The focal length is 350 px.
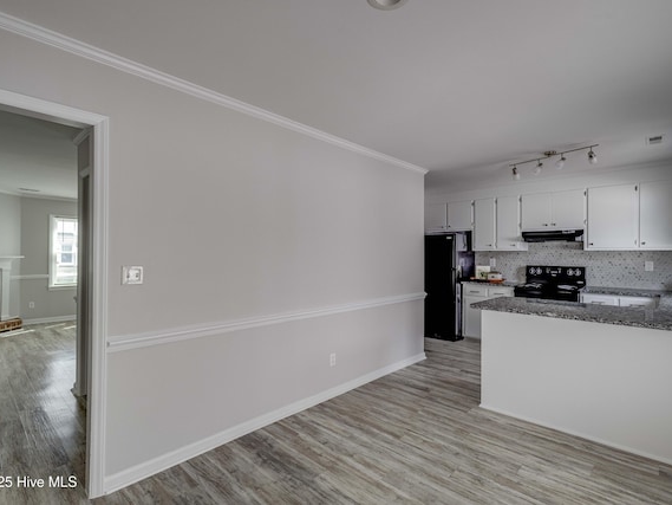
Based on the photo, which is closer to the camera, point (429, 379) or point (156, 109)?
point (156, 109)

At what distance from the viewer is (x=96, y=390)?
207 centimetres

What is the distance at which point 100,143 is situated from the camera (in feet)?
6.86

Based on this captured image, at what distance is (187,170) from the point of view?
245 centimetres

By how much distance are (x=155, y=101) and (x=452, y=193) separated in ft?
16.4

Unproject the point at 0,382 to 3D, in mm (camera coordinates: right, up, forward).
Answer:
(-3535, -1373, 3857)

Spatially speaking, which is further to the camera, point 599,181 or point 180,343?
point 599,181

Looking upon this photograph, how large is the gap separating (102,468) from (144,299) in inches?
38.3

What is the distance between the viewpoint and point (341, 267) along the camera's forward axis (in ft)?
11.7

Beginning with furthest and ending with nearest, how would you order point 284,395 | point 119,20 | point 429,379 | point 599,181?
point 599,181 > point 429,379 > point 284,395 > point 119,20

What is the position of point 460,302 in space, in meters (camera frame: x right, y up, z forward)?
(2.02, -0.81, 5.70)

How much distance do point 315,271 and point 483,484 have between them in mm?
2014

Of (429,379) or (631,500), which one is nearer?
(631,500)

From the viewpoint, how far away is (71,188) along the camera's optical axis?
6390 millimetres

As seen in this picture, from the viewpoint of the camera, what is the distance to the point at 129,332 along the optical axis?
7.17ft

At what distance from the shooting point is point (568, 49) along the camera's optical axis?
1.93 metres

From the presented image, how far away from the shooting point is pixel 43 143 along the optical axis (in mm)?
3697

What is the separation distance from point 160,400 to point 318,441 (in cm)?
114

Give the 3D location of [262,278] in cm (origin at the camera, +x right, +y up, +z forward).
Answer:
(-59, -21, 287)

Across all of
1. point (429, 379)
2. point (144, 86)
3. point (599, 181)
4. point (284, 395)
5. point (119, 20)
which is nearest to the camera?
point (119, 20)

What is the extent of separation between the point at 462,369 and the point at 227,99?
3.76 m

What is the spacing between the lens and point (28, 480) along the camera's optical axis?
2.24 m

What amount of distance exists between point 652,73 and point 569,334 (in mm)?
1846
